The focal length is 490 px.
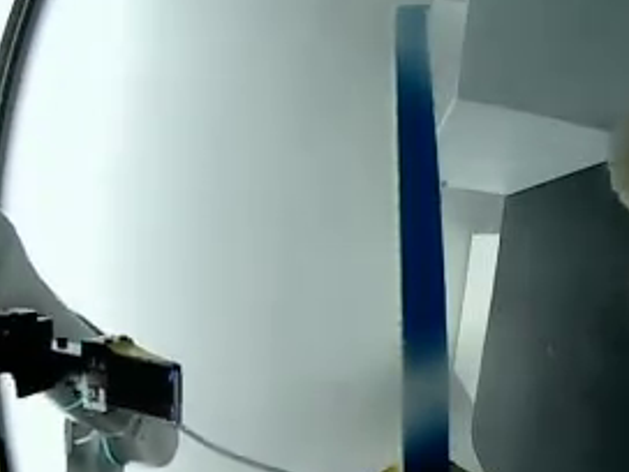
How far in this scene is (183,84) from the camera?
1.611 meters

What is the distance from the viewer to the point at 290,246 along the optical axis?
5.110 feet

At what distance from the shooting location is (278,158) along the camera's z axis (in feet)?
5.120

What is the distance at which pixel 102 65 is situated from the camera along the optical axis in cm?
166.9

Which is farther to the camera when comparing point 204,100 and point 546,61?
point 204,100

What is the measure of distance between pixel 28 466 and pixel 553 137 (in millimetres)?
2082

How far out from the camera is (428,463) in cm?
8.0

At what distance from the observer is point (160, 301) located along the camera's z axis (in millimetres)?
1621

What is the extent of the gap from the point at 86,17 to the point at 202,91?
699 mm

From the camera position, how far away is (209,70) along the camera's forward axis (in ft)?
5.232

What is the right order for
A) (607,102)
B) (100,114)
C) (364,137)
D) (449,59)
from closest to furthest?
(607,102)
(449,59)
(364,137)
(100,114)

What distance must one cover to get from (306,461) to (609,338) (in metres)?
1.462

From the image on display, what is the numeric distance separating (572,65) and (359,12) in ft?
4.538

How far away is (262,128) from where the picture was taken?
1.567 meters

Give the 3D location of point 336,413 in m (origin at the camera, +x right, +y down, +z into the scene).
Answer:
(0.059, 0.582, 1.545)

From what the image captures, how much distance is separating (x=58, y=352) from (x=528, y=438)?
0.427 metres

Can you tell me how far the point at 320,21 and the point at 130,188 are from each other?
84.7 cm

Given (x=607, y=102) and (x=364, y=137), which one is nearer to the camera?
(x=607, y=102)

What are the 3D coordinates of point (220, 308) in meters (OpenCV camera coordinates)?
(-0.316, 0.232, 1.591)

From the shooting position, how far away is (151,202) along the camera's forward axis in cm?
162.9

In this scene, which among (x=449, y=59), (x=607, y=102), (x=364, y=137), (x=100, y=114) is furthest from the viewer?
(x=100, y=114)

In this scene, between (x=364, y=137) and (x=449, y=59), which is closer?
(x=449, y=59)

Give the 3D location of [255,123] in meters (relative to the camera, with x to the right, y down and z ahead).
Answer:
(-0.202, -0.366, 1.570)
